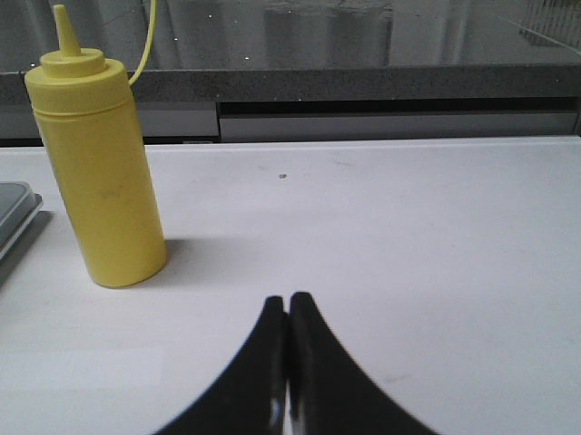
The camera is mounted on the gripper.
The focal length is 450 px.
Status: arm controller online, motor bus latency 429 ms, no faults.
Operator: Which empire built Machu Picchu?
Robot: The Inca Empire built Machu Picchu.
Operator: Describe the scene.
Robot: A yellow squeeze bottle with a pointed nozzle stands on a plain white surface, with part of a grey object at the left edge. Behind it is a dark speckled strip with a yellow cord hanging near the bottle. Dark gripper fingers reach in from the bottom of the view.
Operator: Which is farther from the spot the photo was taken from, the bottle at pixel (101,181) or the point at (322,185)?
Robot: The point at (322,185).
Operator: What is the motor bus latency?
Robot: 429 ms
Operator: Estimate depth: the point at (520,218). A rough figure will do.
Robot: Approx. 424 millimeters.
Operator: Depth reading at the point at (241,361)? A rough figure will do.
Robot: Approx. 81 millimeters.
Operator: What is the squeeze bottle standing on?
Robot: The squeeze bottle is standing on a white surface.
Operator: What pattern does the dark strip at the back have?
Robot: It has a fine speckled pattern.
